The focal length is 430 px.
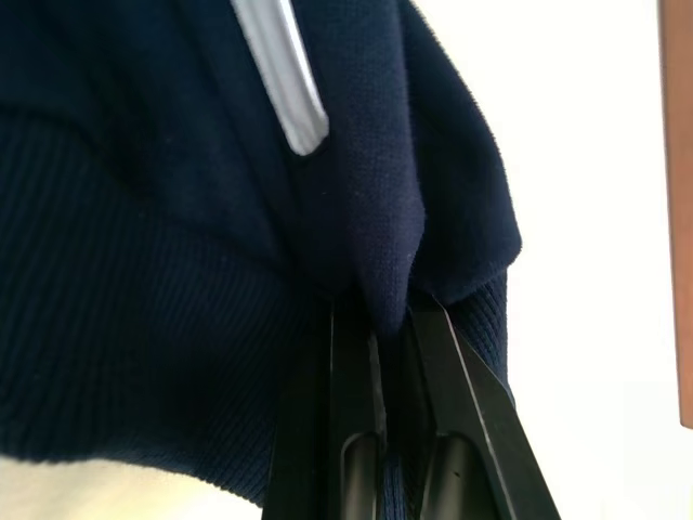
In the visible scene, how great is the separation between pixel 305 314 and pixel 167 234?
1.21 inches

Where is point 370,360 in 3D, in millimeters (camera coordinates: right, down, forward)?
(5, 15, 65)

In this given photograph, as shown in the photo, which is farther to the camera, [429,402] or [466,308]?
[466,308]

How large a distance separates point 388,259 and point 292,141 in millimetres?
28

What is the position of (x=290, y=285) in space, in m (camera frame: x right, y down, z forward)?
(-0.010, 0.005, 0.087)

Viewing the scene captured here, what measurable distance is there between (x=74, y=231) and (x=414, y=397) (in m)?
0.055

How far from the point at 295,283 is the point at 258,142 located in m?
0.029

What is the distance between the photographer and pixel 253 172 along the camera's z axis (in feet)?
0.271

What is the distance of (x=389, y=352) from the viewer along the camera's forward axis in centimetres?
7.3

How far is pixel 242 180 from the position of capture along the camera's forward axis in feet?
0.268

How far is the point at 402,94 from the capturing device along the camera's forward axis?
0.064 m

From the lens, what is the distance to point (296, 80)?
0.234 ft

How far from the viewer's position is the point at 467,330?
83 millimetres

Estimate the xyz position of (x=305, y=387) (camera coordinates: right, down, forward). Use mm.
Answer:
(-5, 19, 63)

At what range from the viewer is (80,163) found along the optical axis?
0.204 ft

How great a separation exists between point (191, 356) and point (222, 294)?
1.3 cm

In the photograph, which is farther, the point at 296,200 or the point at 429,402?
the point at 296,200

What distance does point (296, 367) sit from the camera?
0.212 ft

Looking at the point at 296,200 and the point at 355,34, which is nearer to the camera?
the point at 355,34

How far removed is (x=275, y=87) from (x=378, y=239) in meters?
0.033

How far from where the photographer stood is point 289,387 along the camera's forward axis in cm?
6.3
